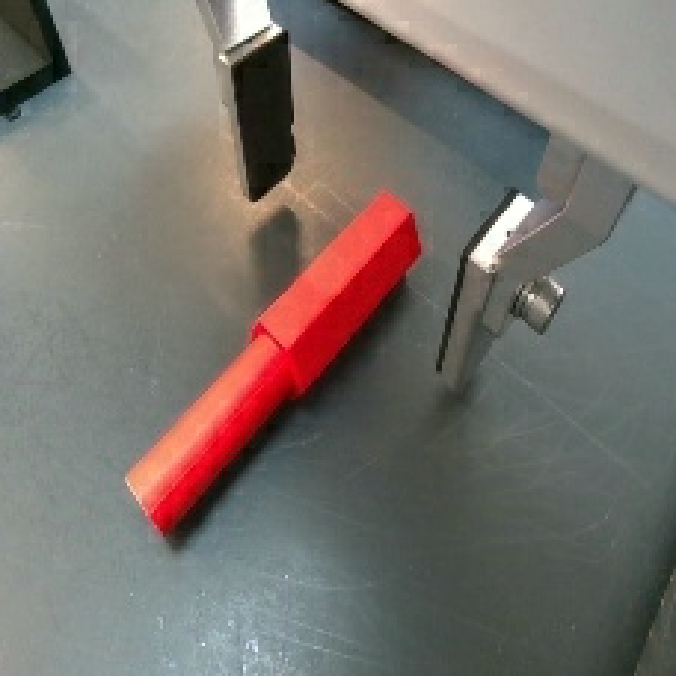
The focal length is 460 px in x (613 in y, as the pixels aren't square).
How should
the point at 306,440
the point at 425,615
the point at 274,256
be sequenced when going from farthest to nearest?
the point at 274,256, the point at 306,440, the point at 425,615

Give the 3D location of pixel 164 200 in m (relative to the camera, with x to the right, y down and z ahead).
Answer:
(-0.067, -0.040, 0.178)

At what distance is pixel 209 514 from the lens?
0.398ft

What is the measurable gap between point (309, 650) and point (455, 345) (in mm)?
69

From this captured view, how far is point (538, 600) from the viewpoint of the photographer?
11.2cm

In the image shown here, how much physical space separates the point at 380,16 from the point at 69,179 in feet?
0.510

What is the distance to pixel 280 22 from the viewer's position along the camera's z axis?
0.785 feet

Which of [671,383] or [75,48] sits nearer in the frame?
[671,383]

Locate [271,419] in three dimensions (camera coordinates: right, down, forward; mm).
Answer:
(-19, 18, 134)

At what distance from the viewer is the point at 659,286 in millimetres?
158

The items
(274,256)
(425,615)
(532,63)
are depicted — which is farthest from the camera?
(274,256)

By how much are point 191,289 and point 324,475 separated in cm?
6.9

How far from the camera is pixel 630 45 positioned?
0.055 meters

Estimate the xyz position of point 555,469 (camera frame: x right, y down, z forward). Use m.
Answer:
(0.060, 0.027, 0.128)

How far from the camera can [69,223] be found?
172 mm

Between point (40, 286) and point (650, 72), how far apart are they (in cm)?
17.4

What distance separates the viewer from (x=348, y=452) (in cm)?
13.0

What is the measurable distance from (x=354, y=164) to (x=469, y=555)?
0.396 feet

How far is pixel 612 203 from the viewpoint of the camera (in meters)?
0.080

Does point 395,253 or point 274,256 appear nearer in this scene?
point 395,253

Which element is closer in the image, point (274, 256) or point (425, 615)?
point (425, 615)

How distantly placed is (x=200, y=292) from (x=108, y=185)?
6.1 cm

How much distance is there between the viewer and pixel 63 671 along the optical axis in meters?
0.104
